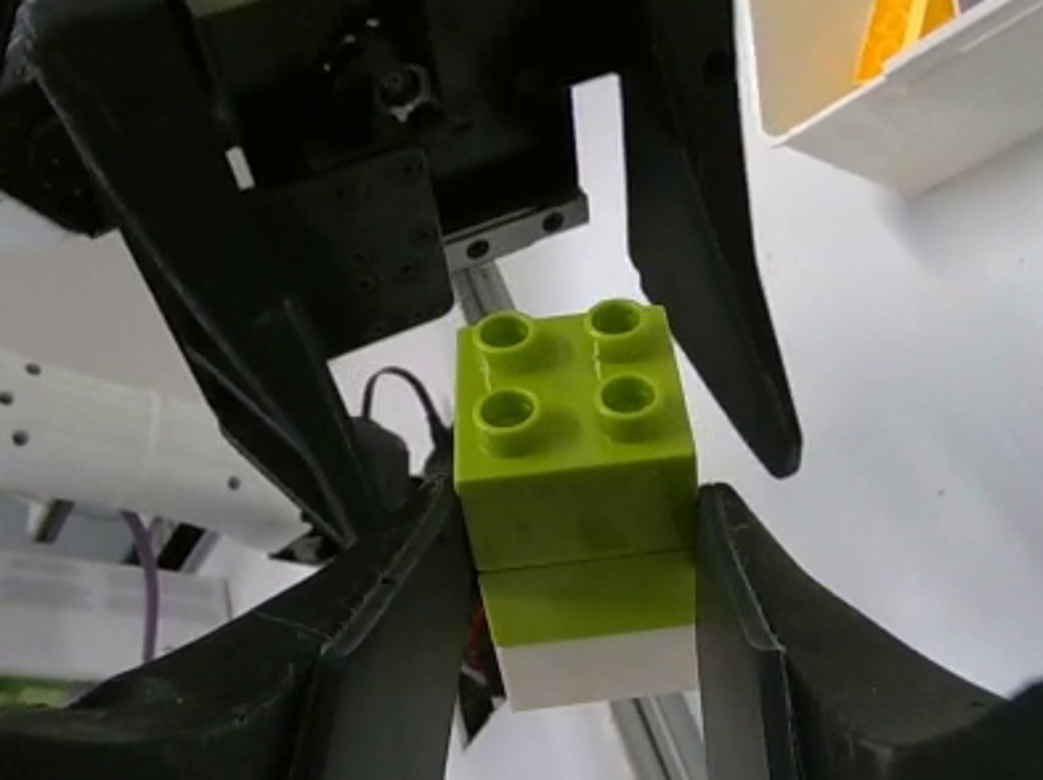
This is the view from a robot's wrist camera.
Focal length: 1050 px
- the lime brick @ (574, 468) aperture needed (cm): 3.1
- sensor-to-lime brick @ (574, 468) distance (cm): 13.4
